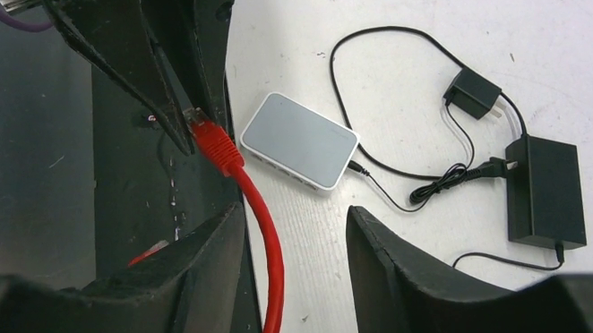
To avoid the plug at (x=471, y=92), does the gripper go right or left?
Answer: left
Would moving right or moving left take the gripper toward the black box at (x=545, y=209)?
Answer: right
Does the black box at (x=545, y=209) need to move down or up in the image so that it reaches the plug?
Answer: up
